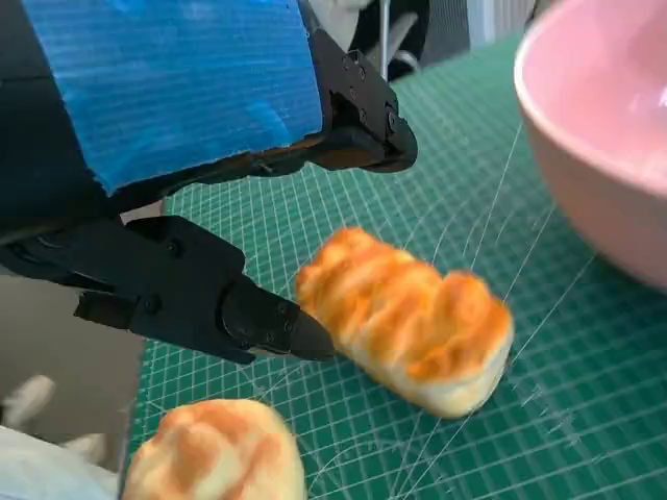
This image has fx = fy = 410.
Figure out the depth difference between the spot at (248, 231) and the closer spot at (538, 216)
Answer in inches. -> 3.3 inches
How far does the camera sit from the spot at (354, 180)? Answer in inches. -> 12.8 inches
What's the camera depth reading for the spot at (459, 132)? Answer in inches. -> 12.6 inches
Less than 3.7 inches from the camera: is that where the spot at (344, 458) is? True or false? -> false
